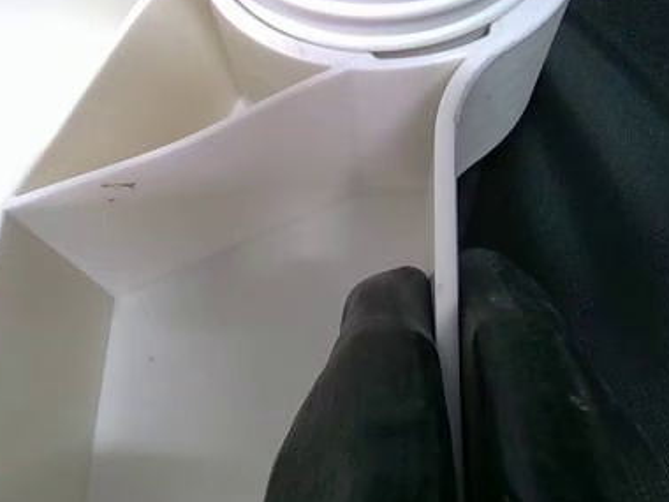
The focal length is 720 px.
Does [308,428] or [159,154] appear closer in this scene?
[308,428]

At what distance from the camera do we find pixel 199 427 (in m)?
0.133

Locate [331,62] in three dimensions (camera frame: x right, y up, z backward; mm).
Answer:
(0, 28, -107)

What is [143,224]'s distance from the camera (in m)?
0.134

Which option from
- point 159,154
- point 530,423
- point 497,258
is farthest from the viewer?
point 159,154

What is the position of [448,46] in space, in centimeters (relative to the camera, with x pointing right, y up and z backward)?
(1.6, 2.9, -10.0)

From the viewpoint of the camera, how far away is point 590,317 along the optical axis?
120mm

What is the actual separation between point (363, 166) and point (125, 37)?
54mm

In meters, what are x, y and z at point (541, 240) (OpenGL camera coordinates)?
(0.037, 0.002, -0.125)

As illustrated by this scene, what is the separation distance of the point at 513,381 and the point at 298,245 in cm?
8.1

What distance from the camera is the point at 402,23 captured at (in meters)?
0.093

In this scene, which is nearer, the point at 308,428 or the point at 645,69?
the point at 308,428

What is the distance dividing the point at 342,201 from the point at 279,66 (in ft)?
0.119

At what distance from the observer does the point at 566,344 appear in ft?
0.225

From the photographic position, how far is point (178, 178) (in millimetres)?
125

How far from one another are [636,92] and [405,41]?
63 millimetres

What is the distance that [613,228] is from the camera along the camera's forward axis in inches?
4.91

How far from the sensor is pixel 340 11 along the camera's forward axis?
93mm

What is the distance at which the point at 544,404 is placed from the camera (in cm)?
6.2

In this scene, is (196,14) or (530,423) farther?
(196,14)

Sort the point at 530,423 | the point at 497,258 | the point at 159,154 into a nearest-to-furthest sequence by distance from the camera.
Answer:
the point at 530,423
the point at 497,258
the point at 159,154

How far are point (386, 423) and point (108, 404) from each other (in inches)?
3.77

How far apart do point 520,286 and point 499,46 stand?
0.122 ft
